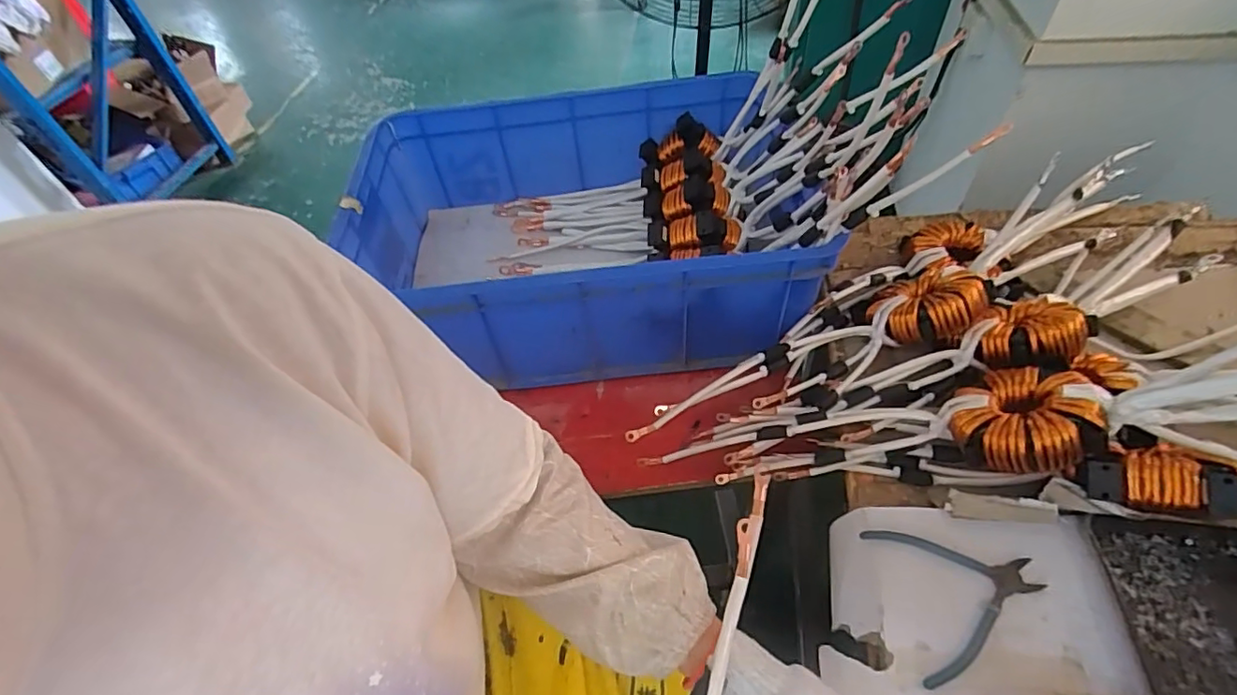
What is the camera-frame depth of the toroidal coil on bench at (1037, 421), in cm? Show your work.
Opposite edges: (946, 424), (1108, 424)
Real span across the view: about 15.1 cm
Span in the image = 1108 - 946 = 162 px
Focal length: about 570 px
Distance from the camera = focal length * real span / span in the image = 570 * 15.1 / 162 = 53.1 cm
